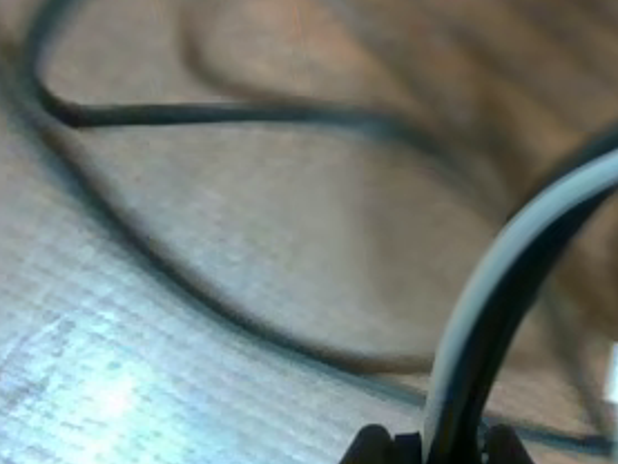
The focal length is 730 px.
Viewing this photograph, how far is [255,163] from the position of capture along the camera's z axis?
0.190m

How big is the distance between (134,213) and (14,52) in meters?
0.048

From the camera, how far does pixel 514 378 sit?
19.2 cm

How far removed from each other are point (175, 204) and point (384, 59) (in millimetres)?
65

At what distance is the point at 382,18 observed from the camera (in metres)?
0.185

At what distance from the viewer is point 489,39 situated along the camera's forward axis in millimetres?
185

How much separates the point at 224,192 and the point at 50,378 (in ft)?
0.208

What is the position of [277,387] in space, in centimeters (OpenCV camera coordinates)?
(-0.7, 4.0, 19.5)

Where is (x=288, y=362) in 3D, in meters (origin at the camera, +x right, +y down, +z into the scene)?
(-0.004, 0.034, 0.194)

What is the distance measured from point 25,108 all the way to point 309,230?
0.245 ft

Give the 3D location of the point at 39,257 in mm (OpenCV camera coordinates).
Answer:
(-65, 6, 194)

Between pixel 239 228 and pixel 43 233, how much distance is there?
0.047 meters

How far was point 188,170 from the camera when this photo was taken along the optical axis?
191 mm

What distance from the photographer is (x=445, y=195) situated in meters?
0.189

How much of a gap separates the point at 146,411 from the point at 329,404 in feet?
0.152

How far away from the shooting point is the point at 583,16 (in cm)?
18.3

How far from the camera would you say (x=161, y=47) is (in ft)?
0.617

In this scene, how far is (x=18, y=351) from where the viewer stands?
0.196m
